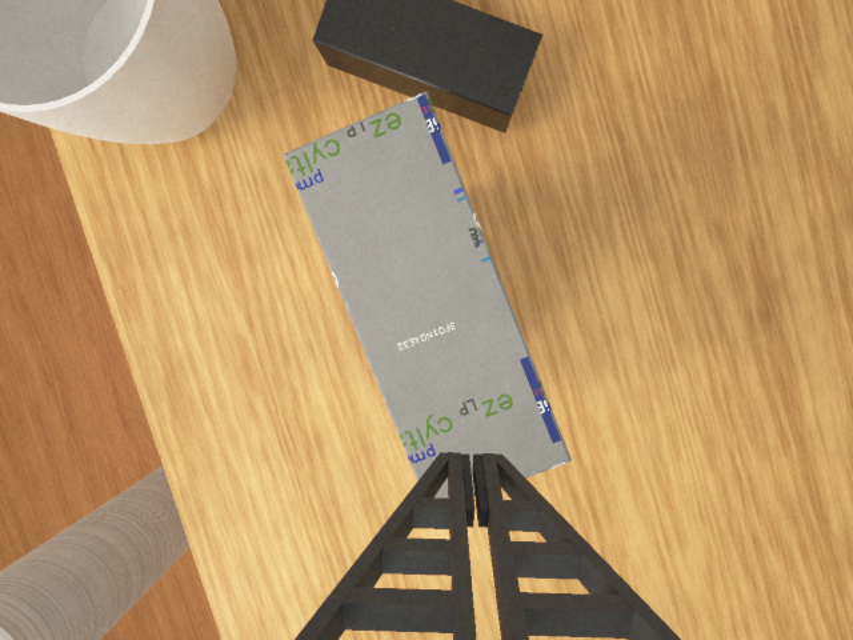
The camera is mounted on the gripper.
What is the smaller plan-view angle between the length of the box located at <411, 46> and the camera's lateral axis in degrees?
about 21°
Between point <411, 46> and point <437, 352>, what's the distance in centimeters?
about 20.1 centimetres
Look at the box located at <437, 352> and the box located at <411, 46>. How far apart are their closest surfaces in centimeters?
about 4.6 centimetres
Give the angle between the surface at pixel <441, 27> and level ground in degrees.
about 0°
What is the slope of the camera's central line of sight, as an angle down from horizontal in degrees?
about 84°
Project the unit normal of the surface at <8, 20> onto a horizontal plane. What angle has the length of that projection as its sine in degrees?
about 83°
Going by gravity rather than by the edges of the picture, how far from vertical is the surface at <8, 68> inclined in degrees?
about 6°
